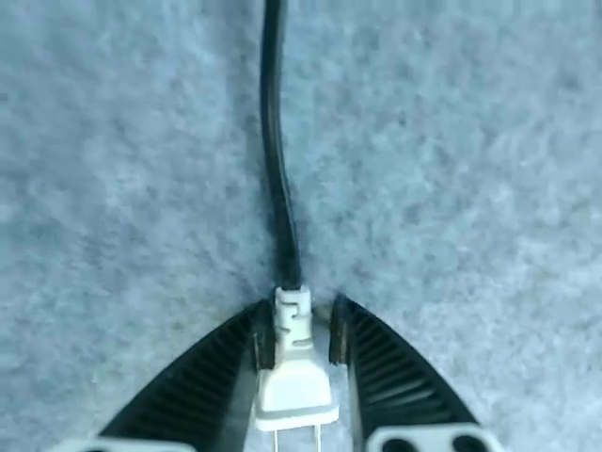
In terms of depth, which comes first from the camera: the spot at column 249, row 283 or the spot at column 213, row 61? the spot at column 213, row 61
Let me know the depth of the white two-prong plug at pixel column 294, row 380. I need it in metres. 0.114 m
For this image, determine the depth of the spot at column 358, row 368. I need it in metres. 0.095 m
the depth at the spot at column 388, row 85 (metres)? 0.103 m
